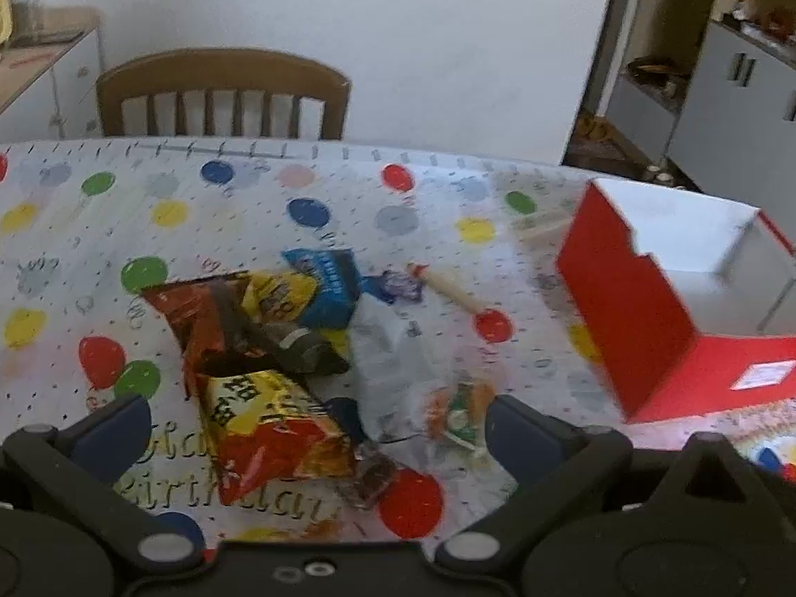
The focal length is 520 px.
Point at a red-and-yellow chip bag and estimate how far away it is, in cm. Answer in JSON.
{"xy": [274, 430], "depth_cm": 26.2}
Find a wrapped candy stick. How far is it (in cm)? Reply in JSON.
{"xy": [448, 284], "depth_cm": 44.7}
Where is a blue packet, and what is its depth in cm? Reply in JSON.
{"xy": [326, 281], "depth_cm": 39.9}
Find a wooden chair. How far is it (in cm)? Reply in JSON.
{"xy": [224, 72], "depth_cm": 83.1}
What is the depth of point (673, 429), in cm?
34.1
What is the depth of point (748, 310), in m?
0.459
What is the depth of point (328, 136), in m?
0.880
